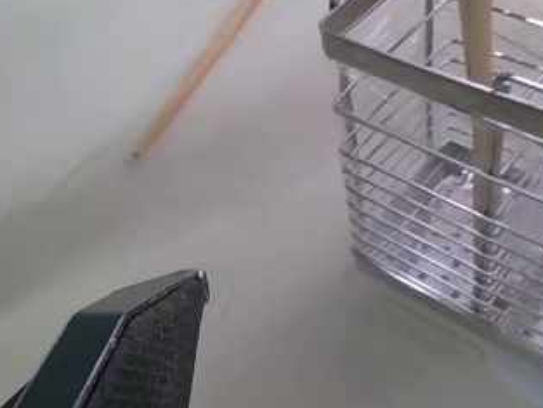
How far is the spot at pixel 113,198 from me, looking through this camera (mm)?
It's about 371 mm away.

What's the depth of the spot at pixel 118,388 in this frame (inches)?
The camera is 2.8 in from the spot at pixel 118,388.

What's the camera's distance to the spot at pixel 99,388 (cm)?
Roughly 6.7 cm.

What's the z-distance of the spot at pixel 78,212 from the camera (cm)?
It's 36.8 cm away.

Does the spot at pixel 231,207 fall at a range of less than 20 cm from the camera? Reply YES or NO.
NO

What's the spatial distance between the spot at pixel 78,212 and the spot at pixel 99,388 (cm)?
Best guess: 31.3 cm.

